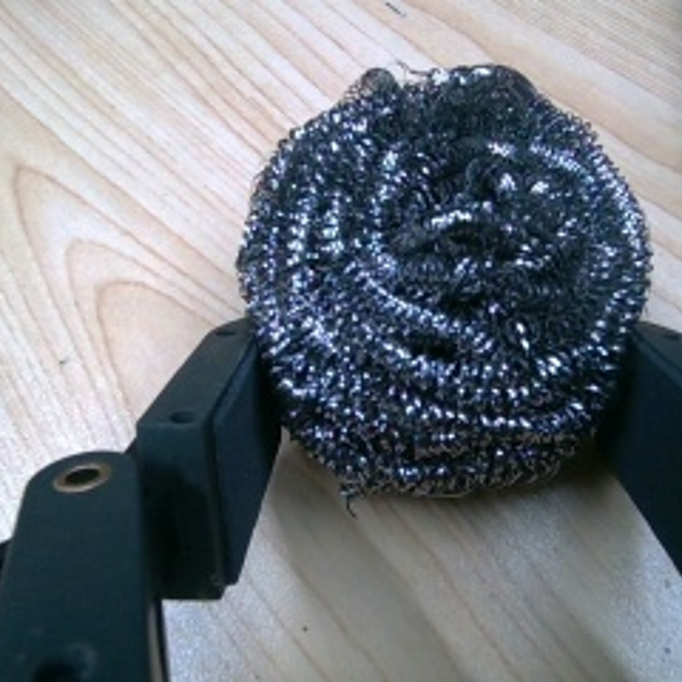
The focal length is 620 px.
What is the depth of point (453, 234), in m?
0.082
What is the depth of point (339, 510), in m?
0.105
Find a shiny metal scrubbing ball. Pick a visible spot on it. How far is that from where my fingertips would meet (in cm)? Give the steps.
Where the fingertips would meet: at (440, 376), depth ≈ 11.2 cm
Shiny metal scrubbing ball: at (444, 260), depth ≈ 8.1 cm
Forward = object depth - fingertip depth = 8.1 - 11.2 = -3.1 cm
Right of the fingertips ≈ -0.2 cm
Down from the fingertips ≈ -1.7 cm
Straight-line distance = sqrt(forward^2 + right^2 + down^2) = sqrt((-3.1)^2 + (-0.2)^2 + (-1.7)^2) = 3.5 cm
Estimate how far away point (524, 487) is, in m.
0.105
